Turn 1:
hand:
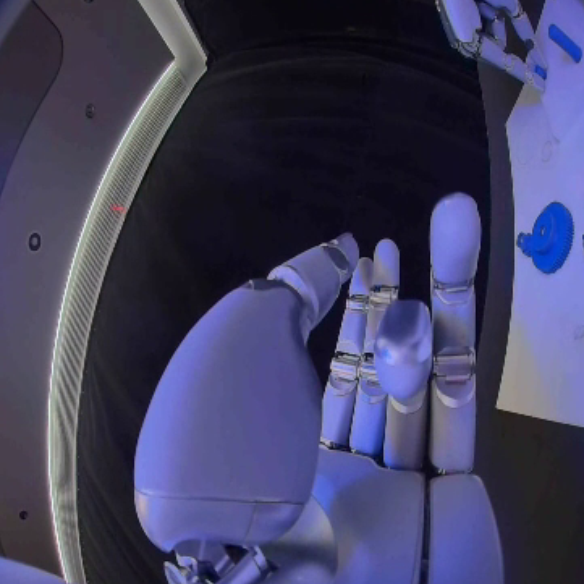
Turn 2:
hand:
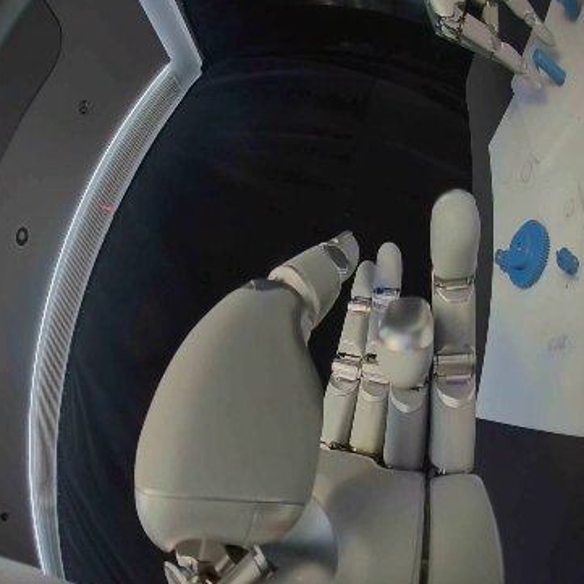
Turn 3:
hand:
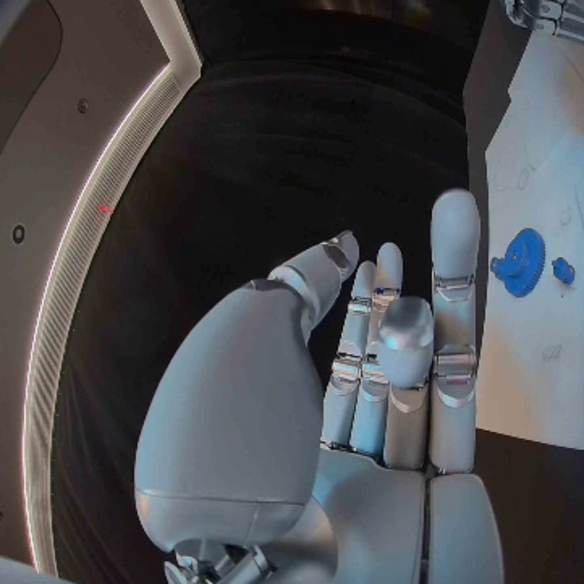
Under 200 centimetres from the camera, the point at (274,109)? Yes
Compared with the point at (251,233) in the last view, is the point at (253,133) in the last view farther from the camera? Yes
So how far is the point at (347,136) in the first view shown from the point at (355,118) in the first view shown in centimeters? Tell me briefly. Estimated: 7.7 centimetres.
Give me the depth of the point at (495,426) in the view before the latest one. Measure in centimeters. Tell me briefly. Estimated at 15.0 centimetres.
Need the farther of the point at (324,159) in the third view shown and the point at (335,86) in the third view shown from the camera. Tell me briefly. The point at (335,86) in the third view shown.
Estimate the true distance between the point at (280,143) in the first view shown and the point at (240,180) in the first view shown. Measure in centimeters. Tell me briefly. About 18.4 centimetres.
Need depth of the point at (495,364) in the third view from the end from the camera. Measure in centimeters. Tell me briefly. Looks like 19.9 centimetres.
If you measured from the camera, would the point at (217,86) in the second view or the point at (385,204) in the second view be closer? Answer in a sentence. The point at (385,204) in the second view is in front.
